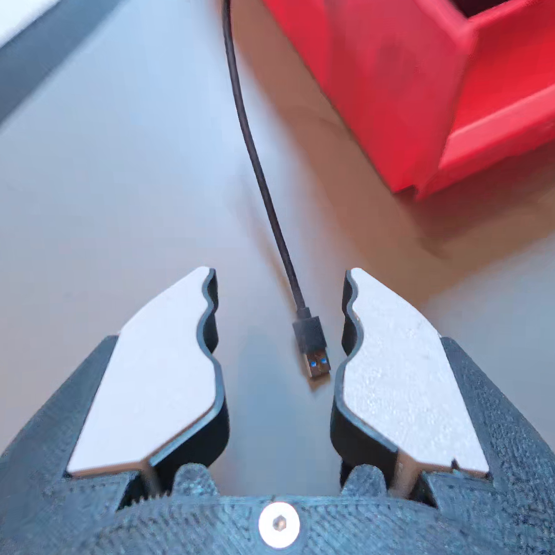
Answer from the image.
Work out which of the surface at (505, 214) and the surface at (407, 317) is closer to the camera. Reply in plain English.
Of the surface at (505, 214) and the surface at (407, 317), the lower depth value goes to the surface at (407, 317).
How far is the surface at (391, 160) from the surface at (451, 518)? Reply in plain English.
As the crow flies, the surface at (391, 160) to the surface at (451, 518) is 17.5 centimetres.
Range to the surface at (451, 518)? Reply in plain English.
Relative to the camera, the surface at (451, 518) sits at a depth of 5.2 centimetres.
